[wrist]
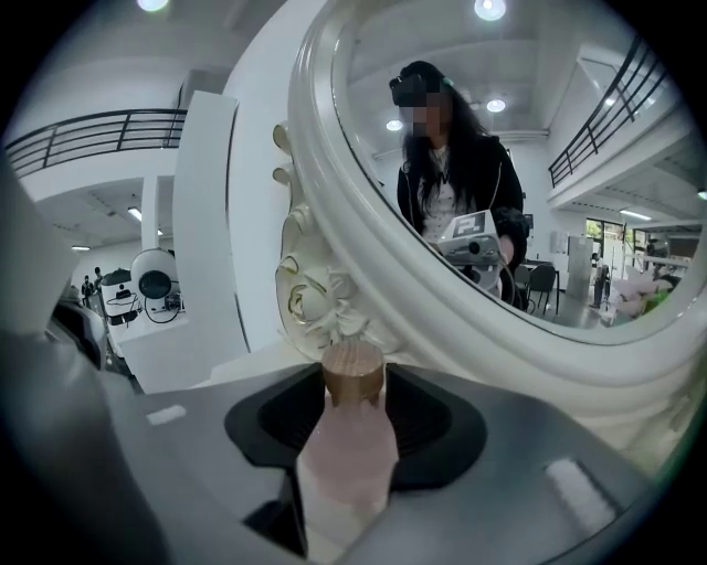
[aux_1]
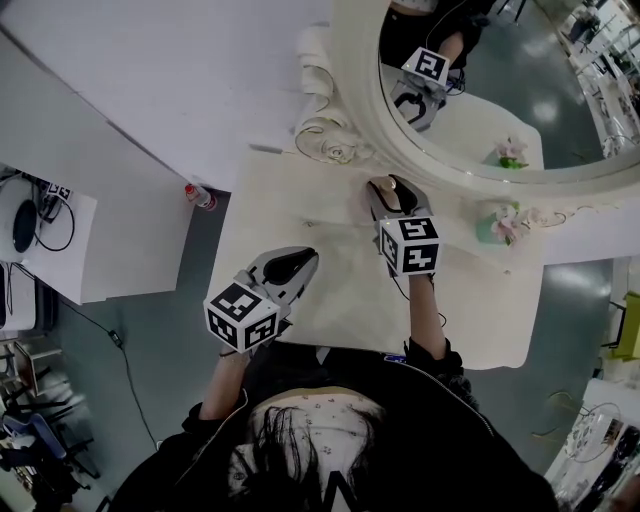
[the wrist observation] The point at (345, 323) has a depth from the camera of 0.150 meters.
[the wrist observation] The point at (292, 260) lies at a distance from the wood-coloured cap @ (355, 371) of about 0.149 meters.
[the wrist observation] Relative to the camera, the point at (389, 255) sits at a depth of 0.097 meters.
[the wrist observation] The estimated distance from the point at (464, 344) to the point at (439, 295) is 0.031 meters.
